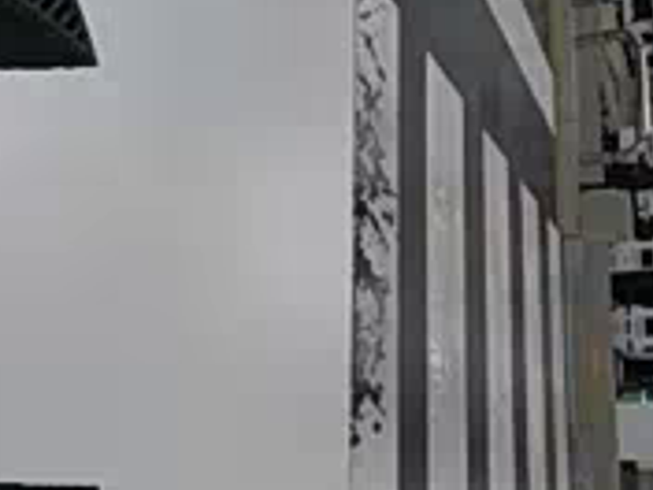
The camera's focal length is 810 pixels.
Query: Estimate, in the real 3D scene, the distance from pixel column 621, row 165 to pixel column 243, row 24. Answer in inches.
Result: About 266.1 inches
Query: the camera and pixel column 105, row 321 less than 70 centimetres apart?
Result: Yes
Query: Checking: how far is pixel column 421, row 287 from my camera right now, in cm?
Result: About 311.0 centimetres
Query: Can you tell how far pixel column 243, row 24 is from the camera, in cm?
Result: About 50.3 centimetres
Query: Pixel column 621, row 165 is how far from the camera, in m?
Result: About 6.731 metres
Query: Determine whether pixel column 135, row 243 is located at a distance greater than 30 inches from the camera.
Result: No
